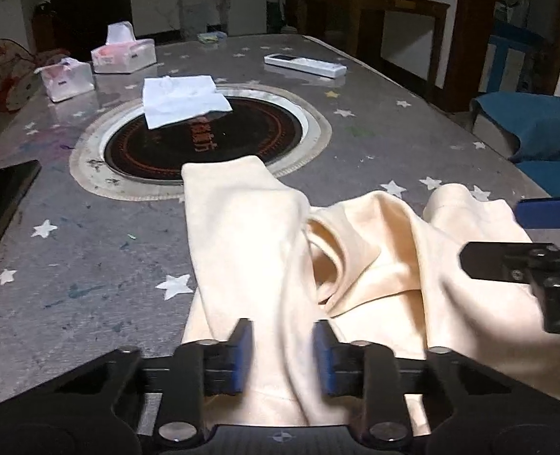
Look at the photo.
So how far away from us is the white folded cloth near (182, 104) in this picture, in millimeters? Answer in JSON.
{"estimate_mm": 473}

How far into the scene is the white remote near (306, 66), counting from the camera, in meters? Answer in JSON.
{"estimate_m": 0.588}

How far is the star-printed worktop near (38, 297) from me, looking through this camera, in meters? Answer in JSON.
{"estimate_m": 0.214}

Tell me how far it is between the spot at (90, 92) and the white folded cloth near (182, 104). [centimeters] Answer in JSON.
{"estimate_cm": 24.5}

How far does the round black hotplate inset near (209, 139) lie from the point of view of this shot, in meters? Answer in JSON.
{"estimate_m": 0.398}

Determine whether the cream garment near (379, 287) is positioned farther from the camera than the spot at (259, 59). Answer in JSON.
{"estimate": false}

